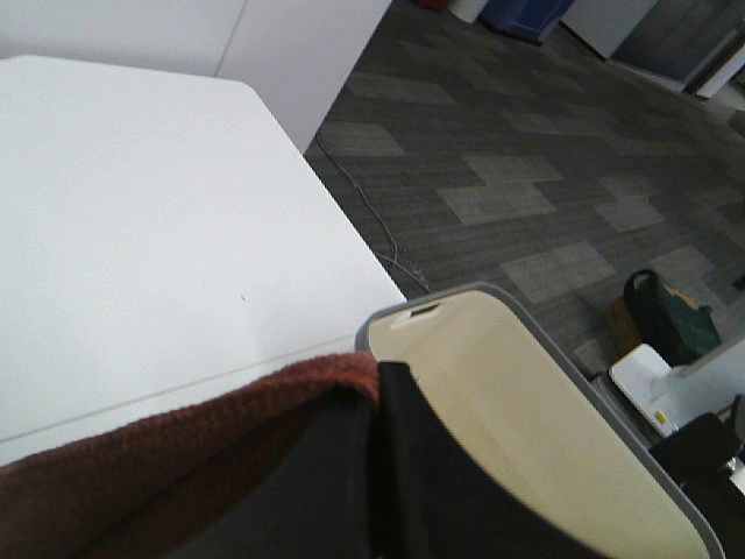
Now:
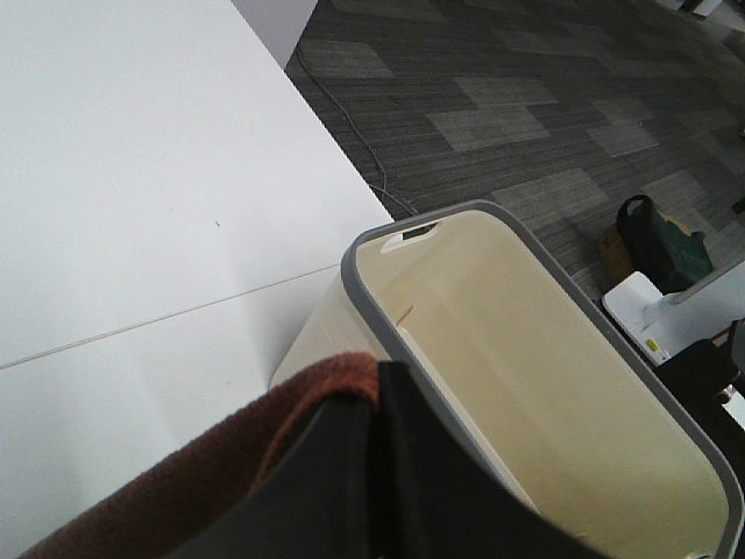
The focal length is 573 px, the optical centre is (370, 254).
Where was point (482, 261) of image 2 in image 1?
[484, 336]
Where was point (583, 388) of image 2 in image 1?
[579, 459]
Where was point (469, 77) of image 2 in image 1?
[478, 155]
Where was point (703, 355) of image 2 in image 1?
[706, 429]
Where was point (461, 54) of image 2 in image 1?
[470, 133]
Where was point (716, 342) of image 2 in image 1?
[721, 417]
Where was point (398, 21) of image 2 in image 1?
[410, 103]
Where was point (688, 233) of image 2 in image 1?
[695, 307]
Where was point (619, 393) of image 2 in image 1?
[611, 463]
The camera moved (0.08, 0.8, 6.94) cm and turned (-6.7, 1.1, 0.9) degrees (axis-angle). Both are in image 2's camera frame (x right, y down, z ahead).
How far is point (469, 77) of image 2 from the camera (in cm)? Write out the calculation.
In image 1: (478, 155)
Lens distortion: small
With the camera's turn undone = (478, 155) rotated by (6.7, -1.1, -0.9) degrees = (467, 83)
Shift in y = 83 - 77 = 6 px, too small to triangulate
Estimated depth ≈ 322.8 cm
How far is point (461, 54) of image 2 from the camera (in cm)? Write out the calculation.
In image 1: (470, 133)
Lens distortion: small
With the camera's turn undone = (470, 133) rotated by (6.7, -1.1, -0.9) degrees = (459, 60)
Shift in y = 60 - 54 = 6 px, too small to triangulate
Estimated depth ≈ 337.5 cm
